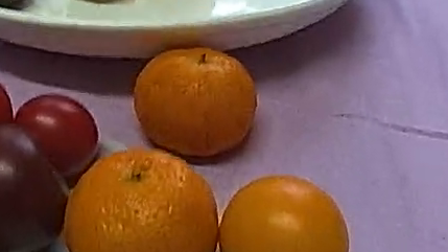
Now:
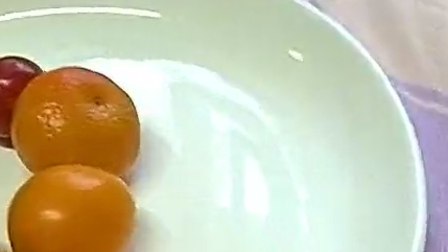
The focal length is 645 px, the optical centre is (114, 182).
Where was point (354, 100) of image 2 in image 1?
out of view
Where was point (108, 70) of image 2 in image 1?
out of view
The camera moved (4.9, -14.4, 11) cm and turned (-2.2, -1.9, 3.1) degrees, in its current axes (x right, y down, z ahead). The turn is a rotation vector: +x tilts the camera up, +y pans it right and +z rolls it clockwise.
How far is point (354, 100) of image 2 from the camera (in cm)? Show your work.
In image 1: out of view, so can't triangulate
Estimated depth ≈ 21.2 cm
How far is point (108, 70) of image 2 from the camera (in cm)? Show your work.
In image 1: out of view, so can't triangulate
Estimated depth ≈ 26.4 cm
